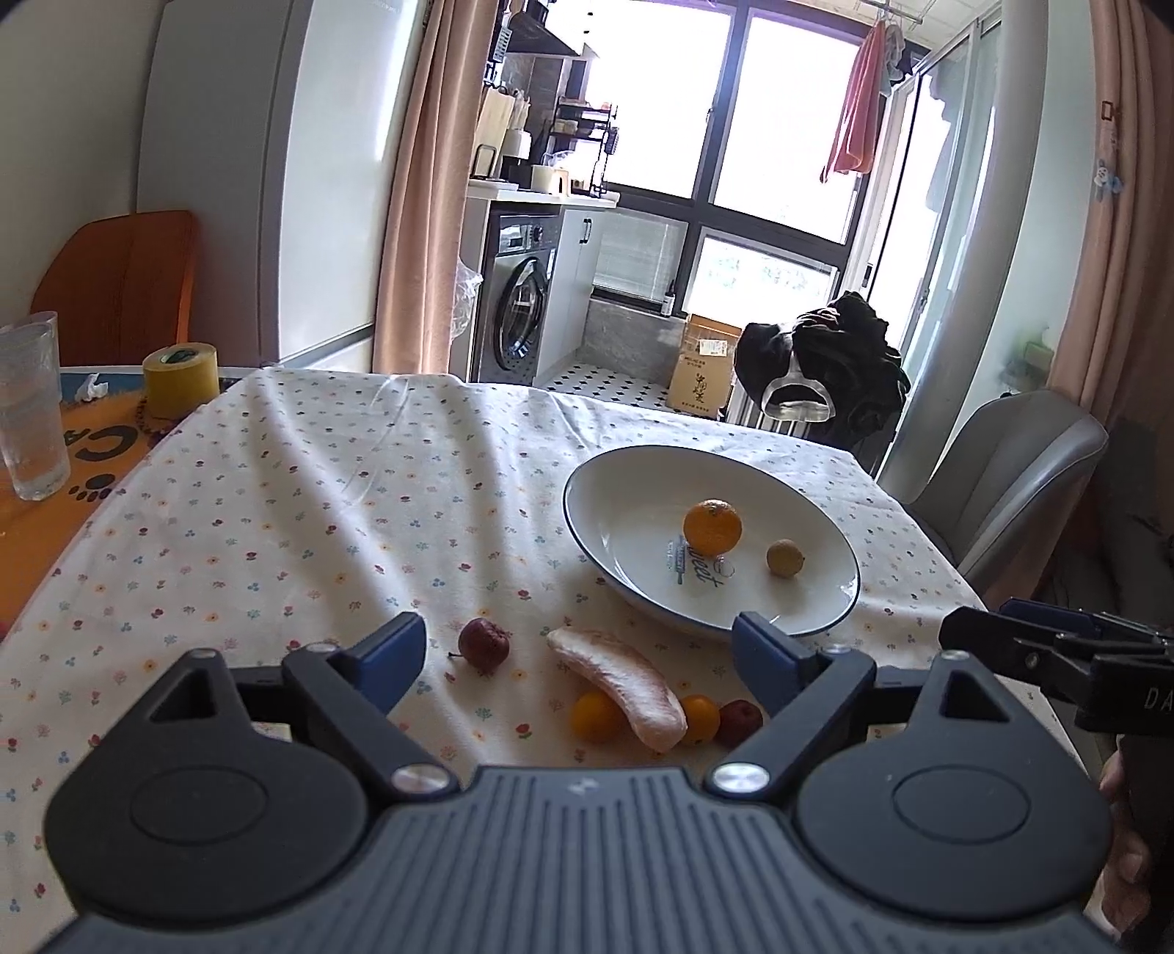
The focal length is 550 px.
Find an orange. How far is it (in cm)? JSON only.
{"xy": [712, 525], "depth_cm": 37.1}
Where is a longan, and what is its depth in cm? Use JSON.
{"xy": [786, 558], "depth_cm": 36.5}
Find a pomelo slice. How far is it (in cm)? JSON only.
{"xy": [624, 686], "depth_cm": 23.5}
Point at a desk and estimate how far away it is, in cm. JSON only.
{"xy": [294, 499], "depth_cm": 33.7}
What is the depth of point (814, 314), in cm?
126.3
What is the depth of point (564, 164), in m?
2.495
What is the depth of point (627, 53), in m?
2.232
